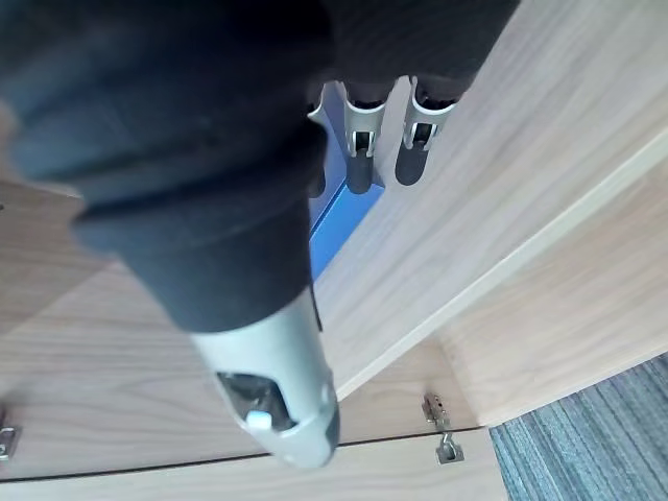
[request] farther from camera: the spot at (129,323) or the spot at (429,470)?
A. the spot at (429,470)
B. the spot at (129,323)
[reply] A
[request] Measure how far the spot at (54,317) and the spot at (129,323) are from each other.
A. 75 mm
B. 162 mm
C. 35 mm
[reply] A
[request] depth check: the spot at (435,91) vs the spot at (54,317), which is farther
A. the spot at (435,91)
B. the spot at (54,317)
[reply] B
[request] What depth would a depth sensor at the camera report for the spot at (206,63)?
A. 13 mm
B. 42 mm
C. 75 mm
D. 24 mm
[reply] B
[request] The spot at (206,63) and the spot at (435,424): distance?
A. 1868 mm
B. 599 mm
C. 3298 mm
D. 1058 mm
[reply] B
